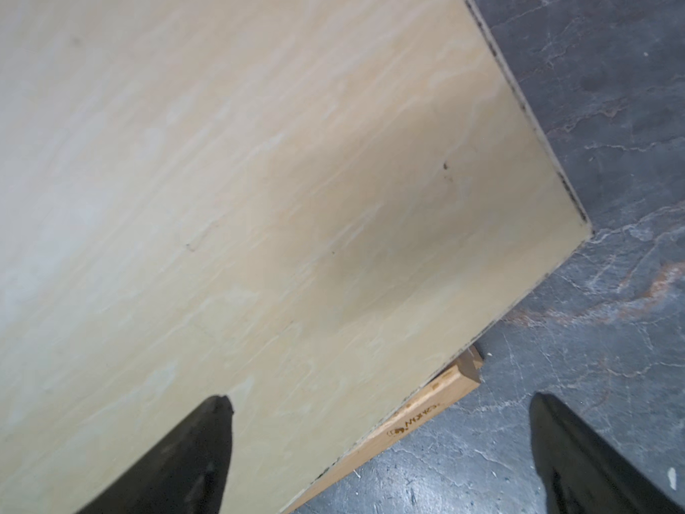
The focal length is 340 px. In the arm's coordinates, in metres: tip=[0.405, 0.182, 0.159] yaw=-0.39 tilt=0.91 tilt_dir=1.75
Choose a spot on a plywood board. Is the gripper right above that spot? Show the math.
Plywood board: at (238, 190)
Going straight down, the gripper lands at: (517, 362)
Offset right in the image ≈ -0.045 m
Offset up in the image ≈ 0.063 m
Image right, in the arm's axes = (cos(yaw), sin(yaw)) = (cos(-0.39), sin(-0.39)) = (0.925, -0.380)
Image up, in the arm's axes = (-sin(yaw), cos(yaw)) = (0.380, 0.925)
Move = offset right * image right + offset up * image up = -0.045 * (0.925, -0.380) + 0.063 * (0.380, 0.925) = (-0.018, 0.075) m
New position = tip + move = (0.405, 0.182) + (-0.018, 0.075) = (0.387, 0.257) m
Length of the move = sqrt((-0.018)^2 + 0.075^2) = 0.077 m
Lined up (within 0.02 m)? 0.077 >= 0.02, so no
